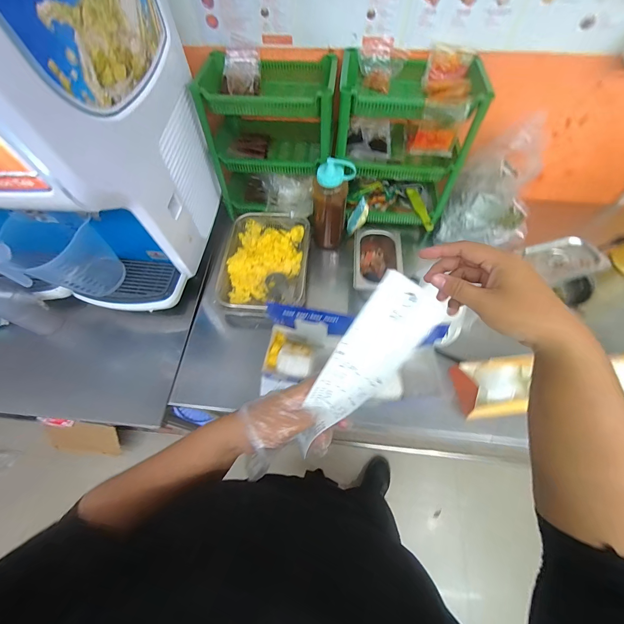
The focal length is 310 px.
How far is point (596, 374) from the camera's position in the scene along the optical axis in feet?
0.858

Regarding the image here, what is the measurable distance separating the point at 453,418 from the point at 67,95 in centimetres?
82.1

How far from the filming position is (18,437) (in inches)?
52.36

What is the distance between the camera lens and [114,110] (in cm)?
44.8

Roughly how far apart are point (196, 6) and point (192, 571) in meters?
1.017

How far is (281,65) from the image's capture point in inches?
27.46

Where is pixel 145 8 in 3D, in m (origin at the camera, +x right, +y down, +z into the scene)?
(-0.268, -0.488, 0.493)

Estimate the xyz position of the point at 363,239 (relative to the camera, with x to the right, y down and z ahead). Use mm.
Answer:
(132, -186, 785)

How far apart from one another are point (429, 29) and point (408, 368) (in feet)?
2.322

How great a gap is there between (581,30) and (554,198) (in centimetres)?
43.0

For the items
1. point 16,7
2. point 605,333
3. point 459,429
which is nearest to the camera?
point 16,7

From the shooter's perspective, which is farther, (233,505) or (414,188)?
(414,188)

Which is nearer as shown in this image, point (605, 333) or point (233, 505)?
point (233, 505)

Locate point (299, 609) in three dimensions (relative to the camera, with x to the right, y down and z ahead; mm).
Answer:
(-17, 423, 435)

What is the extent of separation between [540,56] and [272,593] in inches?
42.40

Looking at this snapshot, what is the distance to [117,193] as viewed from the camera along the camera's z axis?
488 mm

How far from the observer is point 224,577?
0.425 meters

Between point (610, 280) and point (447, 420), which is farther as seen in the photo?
point (610, 280)

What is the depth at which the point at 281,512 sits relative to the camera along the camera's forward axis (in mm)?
480

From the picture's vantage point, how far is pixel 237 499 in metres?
0.459

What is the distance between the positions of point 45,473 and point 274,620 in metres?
1.513

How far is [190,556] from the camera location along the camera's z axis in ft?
1.363

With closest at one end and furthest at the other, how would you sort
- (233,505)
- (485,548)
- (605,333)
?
(233,505) < (605,333) < (485,548)
